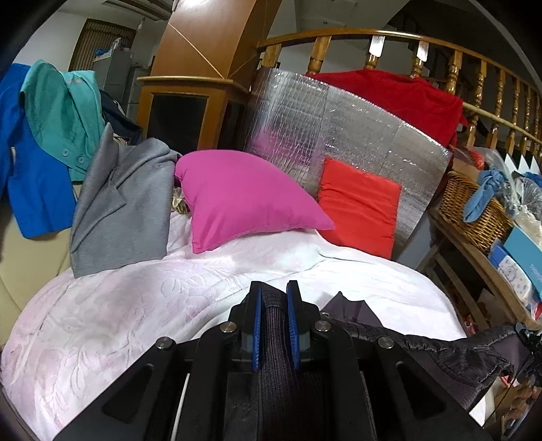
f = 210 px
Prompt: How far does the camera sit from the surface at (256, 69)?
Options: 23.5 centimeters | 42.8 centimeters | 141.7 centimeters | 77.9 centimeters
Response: 77.9 centimeters

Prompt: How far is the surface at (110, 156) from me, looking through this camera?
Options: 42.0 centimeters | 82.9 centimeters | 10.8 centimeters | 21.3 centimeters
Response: 42.0 centimeters

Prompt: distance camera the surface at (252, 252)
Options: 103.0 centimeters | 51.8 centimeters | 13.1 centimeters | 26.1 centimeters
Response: 51.8 centimeters

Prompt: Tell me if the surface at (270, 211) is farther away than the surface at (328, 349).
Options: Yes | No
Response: Yes

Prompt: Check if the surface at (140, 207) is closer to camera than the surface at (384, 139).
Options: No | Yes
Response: Yes

